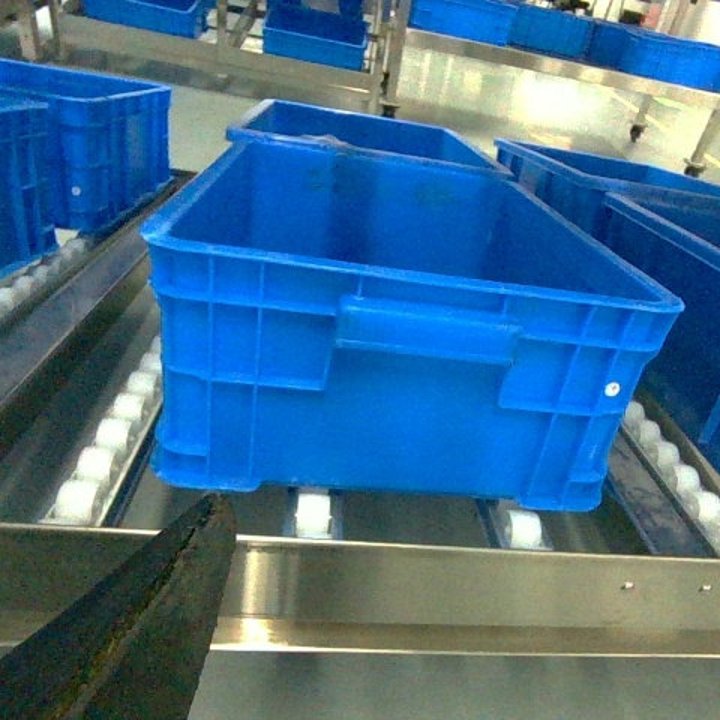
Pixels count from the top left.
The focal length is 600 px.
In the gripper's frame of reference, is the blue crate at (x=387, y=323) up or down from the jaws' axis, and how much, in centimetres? 7.2 centimeters down.
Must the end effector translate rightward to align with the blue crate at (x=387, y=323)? No.
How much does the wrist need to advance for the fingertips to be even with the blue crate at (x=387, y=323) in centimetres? Around 22.2 centimeters.
